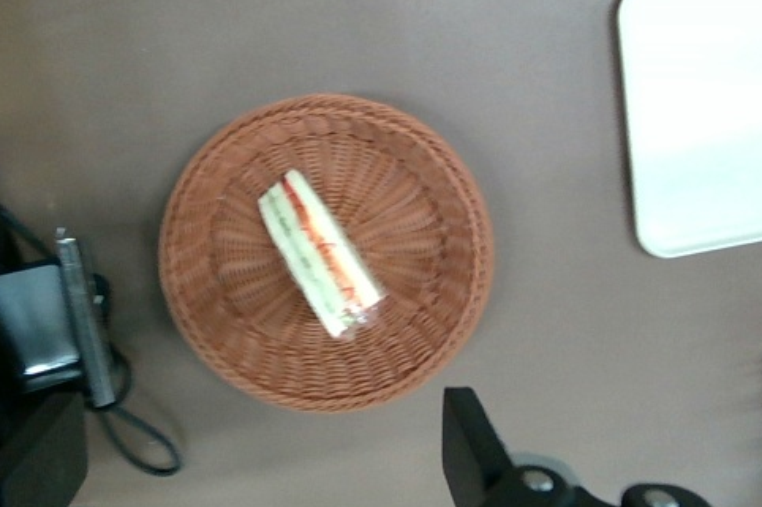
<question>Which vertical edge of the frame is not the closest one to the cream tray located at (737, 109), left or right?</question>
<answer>Left.</answer>
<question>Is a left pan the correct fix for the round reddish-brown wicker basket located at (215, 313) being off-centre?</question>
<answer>Yes.</answer>
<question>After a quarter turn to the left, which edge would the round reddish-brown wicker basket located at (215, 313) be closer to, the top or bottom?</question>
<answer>Bottom.</answer>
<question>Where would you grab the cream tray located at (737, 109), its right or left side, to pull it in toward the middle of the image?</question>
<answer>Left.</answer>
